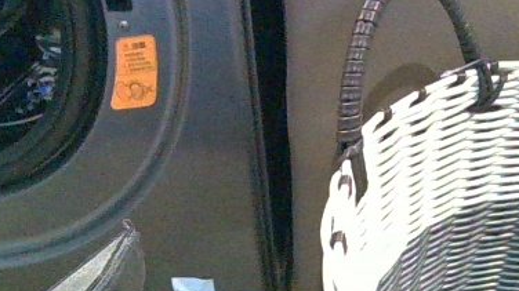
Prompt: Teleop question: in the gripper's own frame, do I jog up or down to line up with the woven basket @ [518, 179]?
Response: down

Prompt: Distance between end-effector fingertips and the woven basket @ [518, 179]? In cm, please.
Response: 35.2 centimeters

